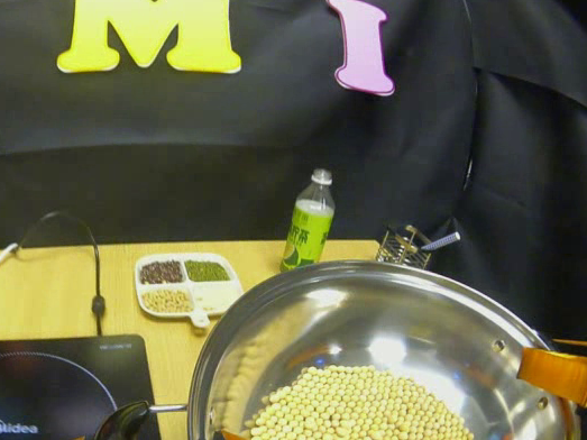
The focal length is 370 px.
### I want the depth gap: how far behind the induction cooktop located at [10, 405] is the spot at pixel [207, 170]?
Approx. 50.0 centimeters

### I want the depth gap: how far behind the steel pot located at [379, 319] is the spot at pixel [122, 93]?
Approx. 32.7 centimeters

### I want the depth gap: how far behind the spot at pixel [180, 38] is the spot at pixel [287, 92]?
Approx. 12.5 centimeters

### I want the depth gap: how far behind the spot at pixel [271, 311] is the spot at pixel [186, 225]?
Approx. 52.6 centimeters

